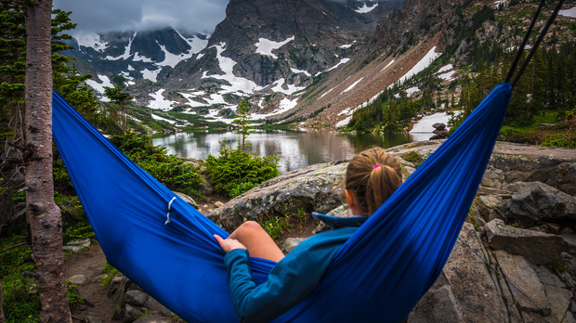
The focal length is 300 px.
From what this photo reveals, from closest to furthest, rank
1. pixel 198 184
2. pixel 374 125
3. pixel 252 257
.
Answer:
pixel 252 257 → pixel 198 184 → pixel 374 125

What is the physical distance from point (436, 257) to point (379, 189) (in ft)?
1.40

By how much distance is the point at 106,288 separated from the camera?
15.0ft

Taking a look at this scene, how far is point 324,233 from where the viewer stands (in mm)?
1328

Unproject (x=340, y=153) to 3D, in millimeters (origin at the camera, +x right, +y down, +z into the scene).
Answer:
(4519, -626, 26956)

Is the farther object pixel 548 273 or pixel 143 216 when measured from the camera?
pixel 548 273

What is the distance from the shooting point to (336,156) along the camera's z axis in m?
25.2

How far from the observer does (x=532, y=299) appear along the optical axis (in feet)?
9.61

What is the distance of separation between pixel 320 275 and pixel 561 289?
3.15 meters

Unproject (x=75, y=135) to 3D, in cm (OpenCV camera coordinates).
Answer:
(-159, -20, 218)

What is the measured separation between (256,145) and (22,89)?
1120 inches

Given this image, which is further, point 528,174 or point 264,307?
point 528,174

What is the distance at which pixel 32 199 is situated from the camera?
73.3 inches

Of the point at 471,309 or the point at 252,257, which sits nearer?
the point at 252,257

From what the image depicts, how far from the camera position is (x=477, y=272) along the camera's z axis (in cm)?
306

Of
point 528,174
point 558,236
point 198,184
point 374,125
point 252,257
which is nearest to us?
point 252,257

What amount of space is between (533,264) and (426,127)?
5425 cm

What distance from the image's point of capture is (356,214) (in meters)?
1.51

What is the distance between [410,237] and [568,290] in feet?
9.26

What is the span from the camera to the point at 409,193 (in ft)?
4.54

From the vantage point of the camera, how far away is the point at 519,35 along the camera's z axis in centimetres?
7931

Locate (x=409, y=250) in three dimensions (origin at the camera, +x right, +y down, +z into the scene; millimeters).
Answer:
(533, 396, 1365)

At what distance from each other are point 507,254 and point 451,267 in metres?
0.75
